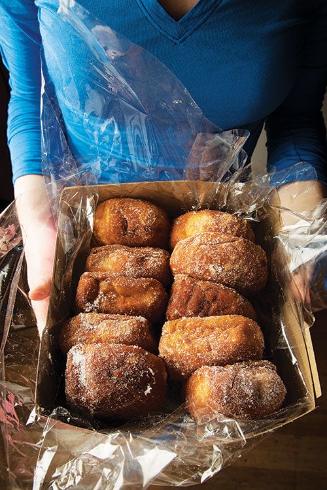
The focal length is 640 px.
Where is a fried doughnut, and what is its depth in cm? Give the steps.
Position in the image: (208, 342)
Endpoints: (159, 350), (262, 334)
Size in pixels = sqrt((262 - 159)**2 + (350 - 334)**2) = 104 px
Physical size ~ 8.3 cm
Depth = focal length * physical size / size in pixels = 640 * 8.3 / 104 = 51.1 cm
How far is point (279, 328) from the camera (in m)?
0.55
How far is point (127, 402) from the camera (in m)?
0.48
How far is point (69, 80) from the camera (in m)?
0.57
